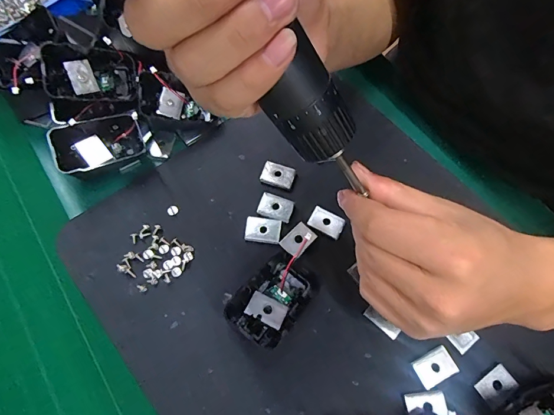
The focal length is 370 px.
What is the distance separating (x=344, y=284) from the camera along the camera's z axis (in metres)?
0.285

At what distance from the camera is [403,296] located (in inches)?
7.67

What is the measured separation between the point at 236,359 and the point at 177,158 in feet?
0.586

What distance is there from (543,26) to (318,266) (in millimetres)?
208

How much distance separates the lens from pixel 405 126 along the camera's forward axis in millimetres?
362

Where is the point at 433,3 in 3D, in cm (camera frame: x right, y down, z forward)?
(11.1, -14.5, 26.1)

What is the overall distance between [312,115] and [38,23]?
0.291 meters

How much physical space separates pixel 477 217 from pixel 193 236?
205 millimetres

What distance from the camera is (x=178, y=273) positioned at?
29.0 cm

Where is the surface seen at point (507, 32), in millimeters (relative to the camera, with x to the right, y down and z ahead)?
(145, -110, 231)

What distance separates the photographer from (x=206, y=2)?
12.1 centimetres

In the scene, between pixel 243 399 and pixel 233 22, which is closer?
pixel 233 22

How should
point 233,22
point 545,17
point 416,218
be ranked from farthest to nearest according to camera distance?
1. point 545,17
2. point 416,218
3. point 233,22

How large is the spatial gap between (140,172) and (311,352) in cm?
21.2

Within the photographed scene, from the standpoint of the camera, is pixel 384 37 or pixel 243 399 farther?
pixel 384 37

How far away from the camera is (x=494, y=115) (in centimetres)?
28.5

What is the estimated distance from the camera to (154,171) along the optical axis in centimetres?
32.8

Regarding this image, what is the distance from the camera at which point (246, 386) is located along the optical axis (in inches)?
10.18

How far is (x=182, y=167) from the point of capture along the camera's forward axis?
32.9 centimetres

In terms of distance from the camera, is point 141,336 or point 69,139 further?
point 69,139

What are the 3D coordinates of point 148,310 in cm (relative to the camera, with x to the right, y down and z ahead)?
(-9.7, 7.8, 27.8)

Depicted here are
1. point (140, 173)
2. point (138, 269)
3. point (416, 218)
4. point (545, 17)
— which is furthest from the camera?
point (140, 173)

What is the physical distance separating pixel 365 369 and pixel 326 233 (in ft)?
0.343
